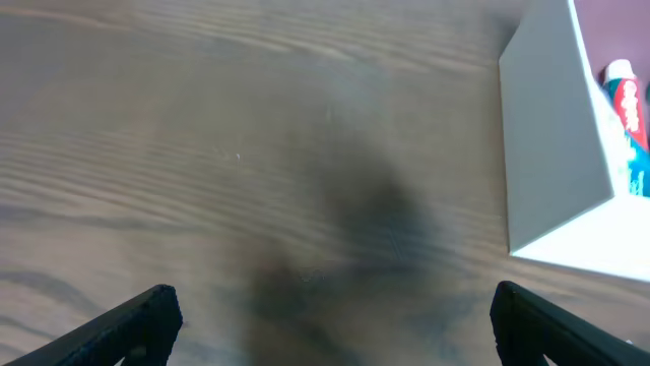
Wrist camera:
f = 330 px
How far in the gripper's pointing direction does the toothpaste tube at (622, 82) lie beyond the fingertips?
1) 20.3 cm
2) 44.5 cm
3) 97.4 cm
1
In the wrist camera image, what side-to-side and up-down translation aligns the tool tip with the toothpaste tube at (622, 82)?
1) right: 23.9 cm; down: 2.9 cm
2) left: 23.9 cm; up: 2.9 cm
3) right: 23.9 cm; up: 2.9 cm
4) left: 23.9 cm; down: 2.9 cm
3
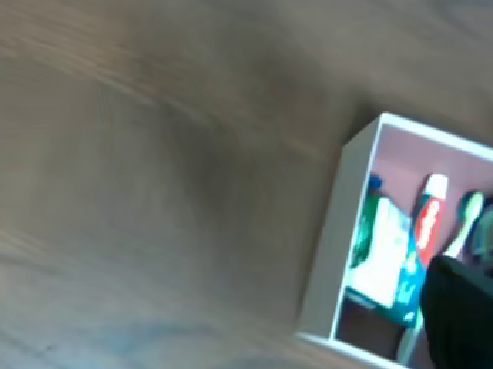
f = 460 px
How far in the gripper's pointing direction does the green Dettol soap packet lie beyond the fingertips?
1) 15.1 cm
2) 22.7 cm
2
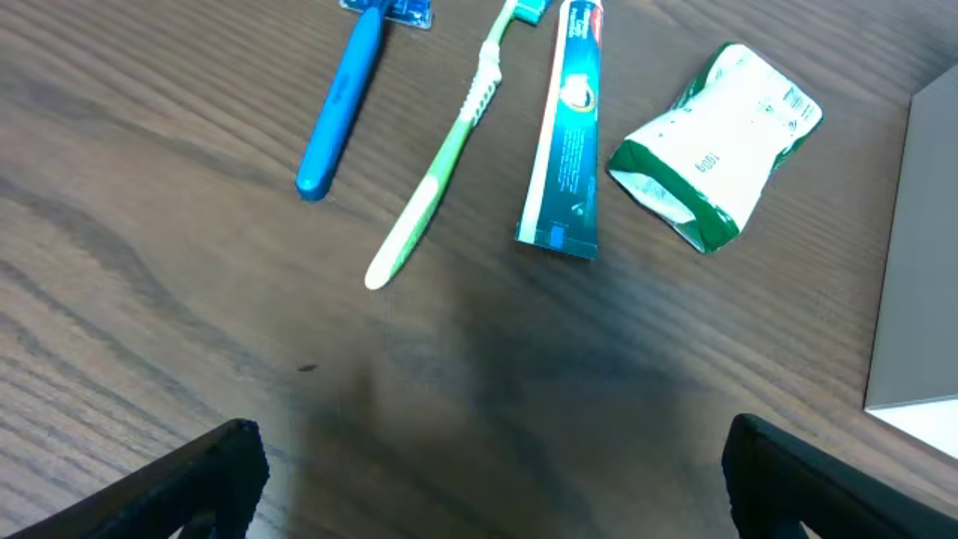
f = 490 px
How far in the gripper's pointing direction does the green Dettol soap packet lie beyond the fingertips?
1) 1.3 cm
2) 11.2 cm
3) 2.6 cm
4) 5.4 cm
2
